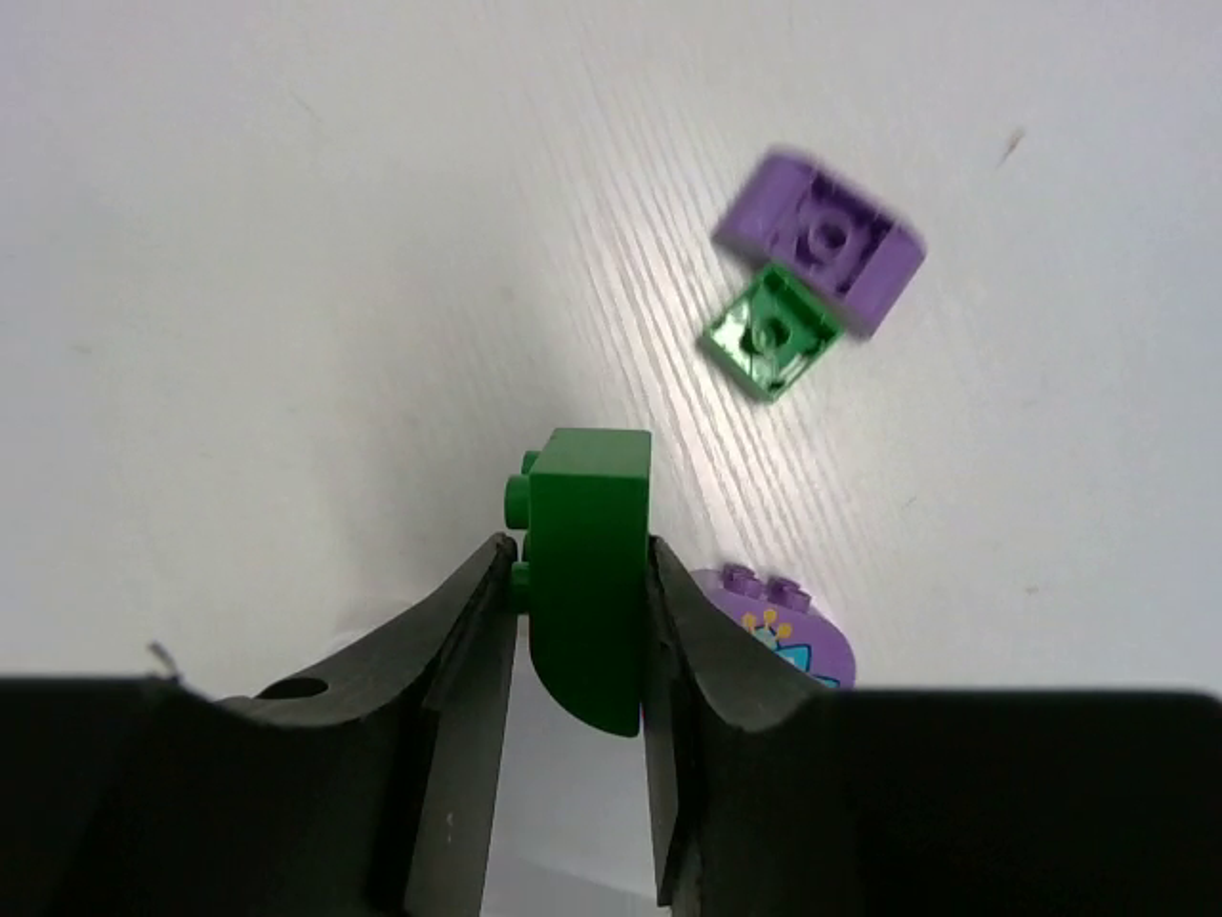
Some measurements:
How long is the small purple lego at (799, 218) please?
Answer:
6 centimetres.
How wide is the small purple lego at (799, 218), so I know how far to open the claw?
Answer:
3 centimetres.
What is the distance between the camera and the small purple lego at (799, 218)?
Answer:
24 centimetres.
